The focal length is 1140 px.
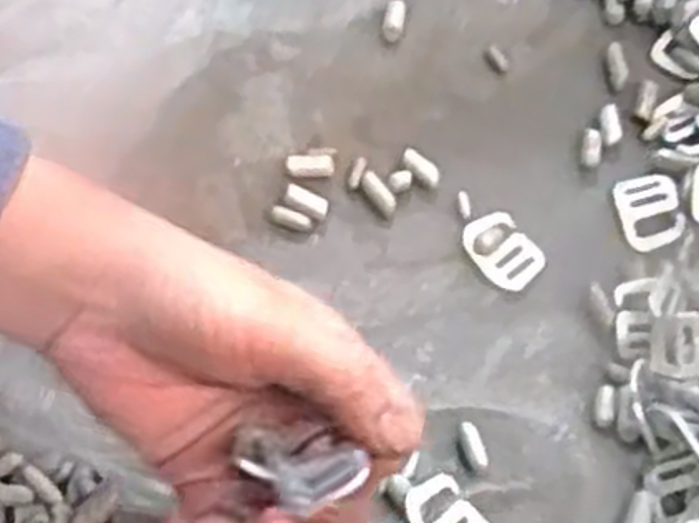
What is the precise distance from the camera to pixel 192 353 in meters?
0.330

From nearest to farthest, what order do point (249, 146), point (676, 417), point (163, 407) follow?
point (163, 407) → point (676, 417) → point (249, 146)

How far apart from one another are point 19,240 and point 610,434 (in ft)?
0.790

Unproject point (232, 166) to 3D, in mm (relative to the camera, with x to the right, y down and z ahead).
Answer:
(-50, -41, 484)

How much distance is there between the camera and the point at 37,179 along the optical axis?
338 mm

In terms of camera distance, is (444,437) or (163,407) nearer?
(163,407)

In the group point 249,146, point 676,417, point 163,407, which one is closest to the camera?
point 163,407

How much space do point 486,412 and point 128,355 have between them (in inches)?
6.36

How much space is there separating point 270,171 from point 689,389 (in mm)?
190

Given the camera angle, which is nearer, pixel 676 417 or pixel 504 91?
pixel 676 417

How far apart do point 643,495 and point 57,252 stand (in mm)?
238

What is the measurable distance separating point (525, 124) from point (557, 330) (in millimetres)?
103

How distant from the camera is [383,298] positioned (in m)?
0.456

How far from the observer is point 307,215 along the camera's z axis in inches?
18.49

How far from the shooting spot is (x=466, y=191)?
0.495 meters

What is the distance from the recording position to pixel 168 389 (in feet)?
1.158

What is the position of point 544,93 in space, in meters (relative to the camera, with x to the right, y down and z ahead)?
(0.089, -0.077, 0.521)

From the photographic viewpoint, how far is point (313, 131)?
19.46 inches

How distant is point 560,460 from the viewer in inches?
17.44

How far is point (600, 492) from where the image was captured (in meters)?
0.439

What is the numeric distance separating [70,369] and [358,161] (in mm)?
187

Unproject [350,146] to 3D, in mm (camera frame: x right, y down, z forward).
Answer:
(0, -50, 494)

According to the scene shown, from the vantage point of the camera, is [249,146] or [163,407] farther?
[249,146]
